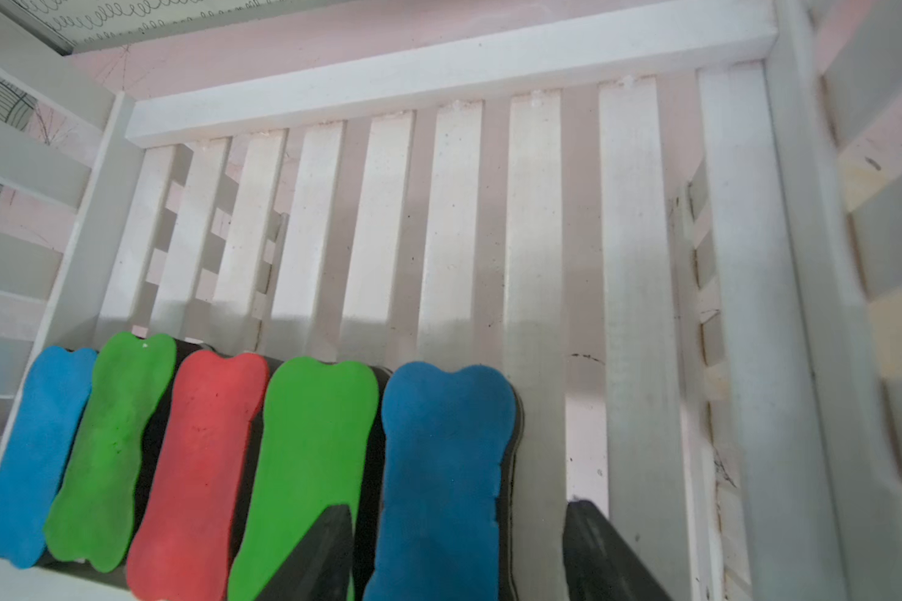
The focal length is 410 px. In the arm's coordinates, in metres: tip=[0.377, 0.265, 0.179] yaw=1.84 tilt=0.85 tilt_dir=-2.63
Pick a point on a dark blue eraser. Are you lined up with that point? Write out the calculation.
Dark blue eraser: at (445, 439)
Spot straight below the gripper: (465, 519)
Error right in the picture ≈ -0.005 m
Error up in the picture ≈ 0.018 m
Picture right, in the arm's axes = (cos(yaw), sin(yaw)) = (cos(1.84), sin(1.84)) = (-0.266, 0.964)
Picture up, in the arm's axes = (-sin(yaw), cos(yaw)) = (-0.964, -0.266)
Move = error right * picture right + error up * picture up = -0.005 * (-0.266, 0.964) + 0.018 * (-0.964, -0.266) = (-0.016, -0.010) m
New position = tip + move = (0.377, 0.265) + (-0.016, -0.010) = (0.361, 0.255) m
Distance to move = sqrt((-0.016)^2 + (-0.010)^2) = 0.019 m
Lined up (within 0.02 m)? 0.019 < 0.02, so yes
